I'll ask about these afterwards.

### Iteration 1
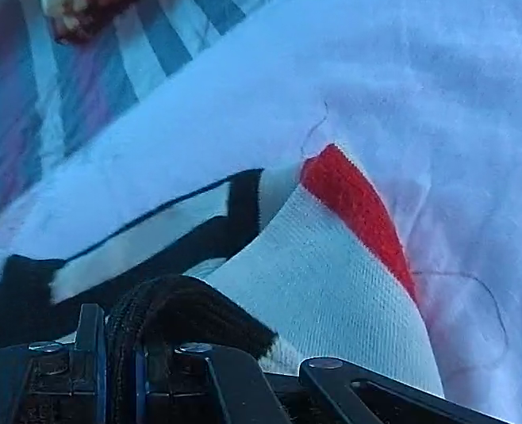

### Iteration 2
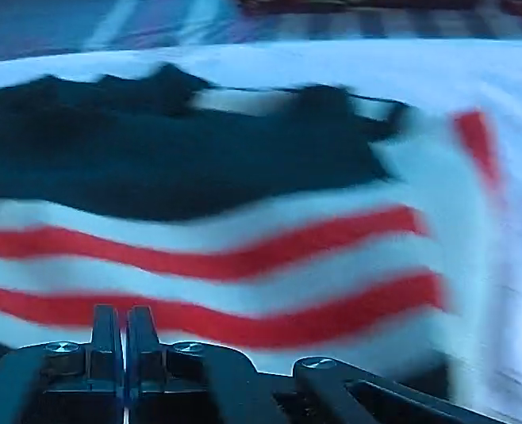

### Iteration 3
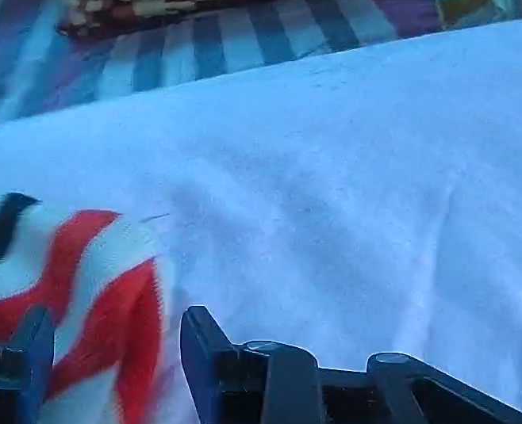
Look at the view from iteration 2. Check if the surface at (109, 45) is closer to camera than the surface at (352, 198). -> nope
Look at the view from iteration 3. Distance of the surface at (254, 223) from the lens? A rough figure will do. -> 9 inches
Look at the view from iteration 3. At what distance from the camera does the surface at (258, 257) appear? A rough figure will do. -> 8 inches
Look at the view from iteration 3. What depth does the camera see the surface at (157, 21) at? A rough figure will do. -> 39 inches
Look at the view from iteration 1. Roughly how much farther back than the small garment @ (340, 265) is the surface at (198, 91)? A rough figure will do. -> 5 inches
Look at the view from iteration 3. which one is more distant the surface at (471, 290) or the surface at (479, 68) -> the surface at (479, 68)
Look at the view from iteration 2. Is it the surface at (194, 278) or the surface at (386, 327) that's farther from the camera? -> the surface at (194, 278)
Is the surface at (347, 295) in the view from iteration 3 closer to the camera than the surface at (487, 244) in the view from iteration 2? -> yep
